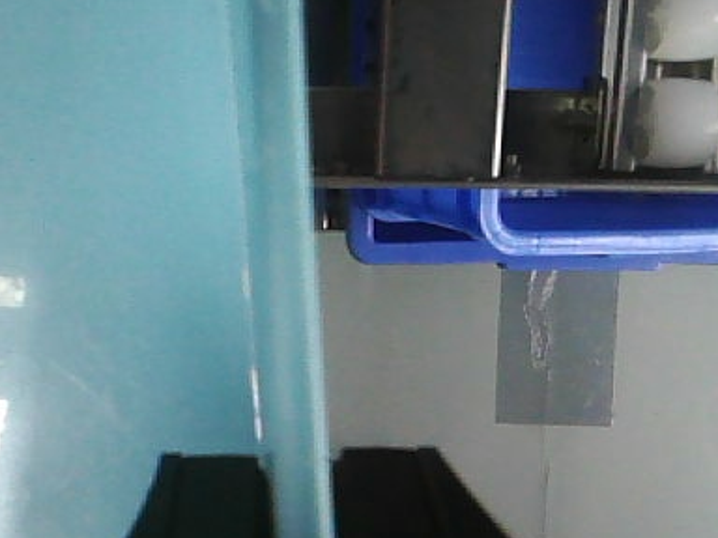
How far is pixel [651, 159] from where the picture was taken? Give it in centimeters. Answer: Somewhere near 29.9 cm.
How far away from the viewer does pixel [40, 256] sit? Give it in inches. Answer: 6.5 in.
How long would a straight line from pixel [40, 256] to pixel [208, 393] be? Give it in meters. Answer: About 0.043 m, straight-line.
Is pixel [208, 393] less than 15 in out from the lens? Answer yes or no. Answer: Yes
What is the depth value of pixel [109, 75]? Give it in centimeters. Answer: Close to 16.8 cm.
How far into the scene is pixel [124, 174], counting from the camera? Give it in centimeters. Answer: It's 16.9 cm away.
